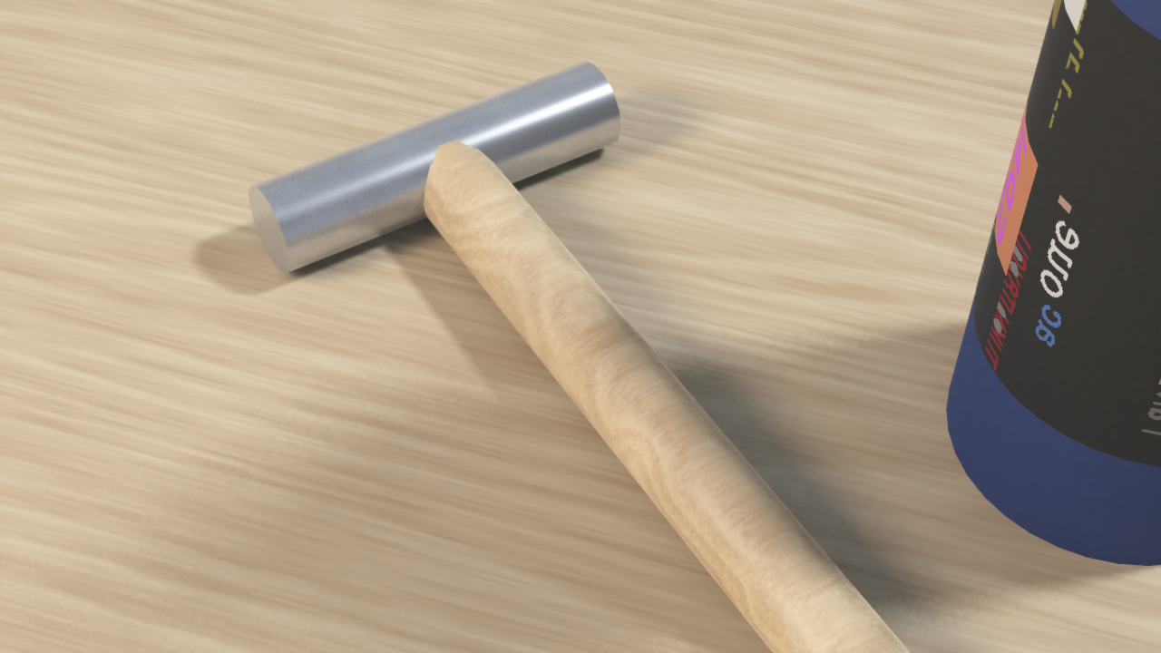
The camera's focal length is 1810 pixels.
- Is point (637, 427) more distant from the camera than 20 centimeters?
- yes
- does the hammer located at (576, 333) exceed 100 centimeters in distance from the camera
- no
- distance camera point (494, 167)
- 52.1 centimeters
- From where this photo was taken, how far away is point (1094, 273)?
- 40.0 centimeters
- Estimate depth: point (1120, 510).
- 44.4 centimeters
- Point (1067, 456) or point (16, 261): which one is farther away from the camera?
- point (16, 261)
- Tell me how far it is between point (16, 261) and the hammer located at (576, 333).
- 16.9 centimeters
